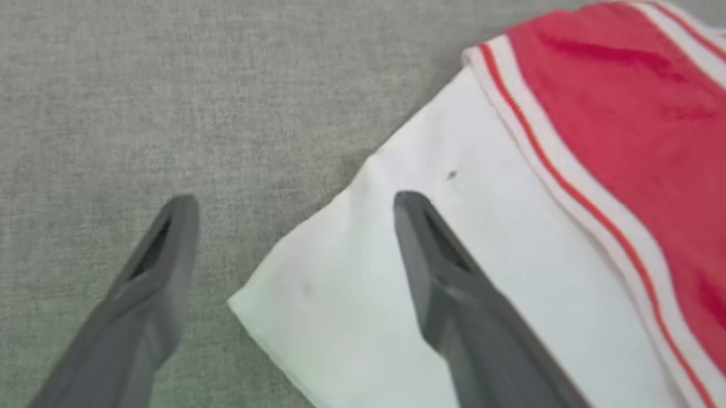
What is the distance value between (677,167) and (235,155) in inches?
6.44

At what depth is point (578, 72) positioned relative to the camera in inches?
7.93

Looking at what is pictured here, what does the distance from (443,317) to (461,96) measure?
0.120m

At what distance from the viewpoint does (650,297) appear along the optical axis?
177mm

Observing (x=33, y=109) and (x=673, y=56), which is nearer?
(x=33, y=109)

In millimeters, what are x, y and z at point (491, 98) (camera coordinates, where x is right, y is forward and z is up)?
(47, 188, 39)

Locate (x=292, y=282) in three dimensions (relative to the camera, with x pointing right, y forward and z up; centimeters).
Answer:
(-2.1, 14.9, -2.3)

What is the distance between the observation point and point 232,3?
0.180 m

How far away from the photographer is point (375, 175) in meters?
0.165

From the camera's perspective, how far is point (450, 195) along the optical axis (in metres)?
0.172

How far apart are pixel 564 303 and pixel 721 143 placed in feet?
0.337

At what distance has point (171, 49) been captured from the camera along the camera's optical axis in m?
0.166

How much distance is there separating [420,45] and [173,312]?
0.148m

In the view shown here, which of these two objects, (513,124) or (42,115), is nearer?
(42,115)

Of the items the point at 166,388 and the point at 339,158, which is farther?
the point at 339,158

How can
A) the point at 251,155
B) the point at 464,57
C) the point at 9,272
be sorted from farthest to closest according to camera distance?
the point at 464,57
the point at 251,155
the point at 9,272

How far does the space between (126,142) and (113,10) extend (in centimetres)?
5.7

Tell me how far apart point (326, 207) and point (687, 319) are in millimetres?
122

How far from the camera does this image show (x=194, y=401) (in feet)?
0.438

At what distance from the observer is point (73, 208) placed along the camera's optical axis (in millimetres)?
140

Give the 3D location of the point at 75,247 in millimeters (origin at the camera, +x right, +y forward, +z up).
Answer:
(-83, 137, -13)

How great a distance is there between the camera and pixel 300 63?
17.7 cm

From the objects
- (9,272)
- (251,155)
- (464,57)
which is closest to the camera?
(9,272)
